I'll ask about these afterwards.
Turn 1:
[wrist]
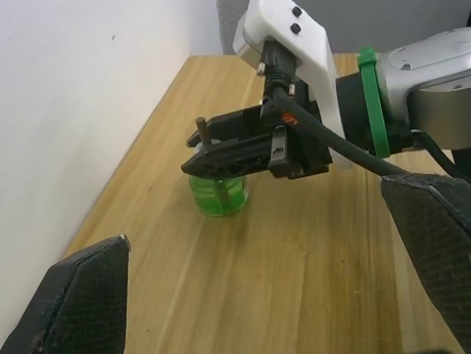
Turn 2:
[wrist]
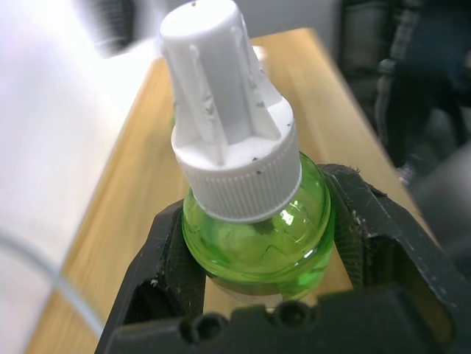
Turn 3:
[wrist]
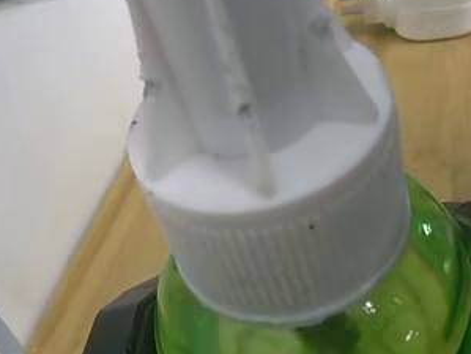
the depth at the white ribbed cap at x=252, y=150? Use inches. 2.3
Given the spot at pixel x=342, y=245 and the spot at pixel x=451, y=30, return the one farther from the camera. spot at pixel x=451, y=30
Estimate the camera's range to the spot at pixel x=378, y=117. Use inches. 2.4
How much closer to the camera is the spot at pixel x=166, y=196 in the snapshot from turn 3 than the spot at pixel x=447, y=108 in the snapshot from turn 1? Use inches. 6.9
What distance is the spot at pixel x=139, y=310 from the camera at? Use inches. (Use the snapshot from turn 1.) 10.1
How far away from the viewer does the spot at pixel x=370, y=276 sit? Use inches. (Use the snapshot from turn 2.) 2.6
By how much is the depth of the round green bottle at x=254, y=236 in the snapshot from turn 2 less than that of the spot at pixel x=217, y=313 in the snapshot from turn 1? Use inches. 7.2
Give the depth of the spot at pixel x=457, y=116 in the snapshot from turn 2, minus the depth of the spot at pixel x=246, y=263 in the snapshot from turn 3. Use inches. 30.3
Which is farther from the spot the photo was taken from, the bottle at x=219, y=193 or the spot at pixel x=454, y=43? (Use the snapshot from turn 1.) bottle at x=219, y=193
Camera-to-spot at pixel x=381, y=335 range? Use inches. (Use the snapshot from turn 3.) 2.6
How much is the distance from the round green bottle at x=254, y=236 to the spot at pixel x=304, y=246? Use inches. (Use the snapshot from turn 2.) 0.5
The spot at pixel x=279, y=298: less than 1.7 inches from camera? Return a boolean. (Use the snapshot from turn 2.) false
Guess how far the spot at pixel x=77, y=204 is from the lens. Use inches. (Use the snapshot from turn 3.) 12.3
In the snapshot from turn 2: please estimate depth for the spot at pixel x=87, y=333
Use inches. 7.3
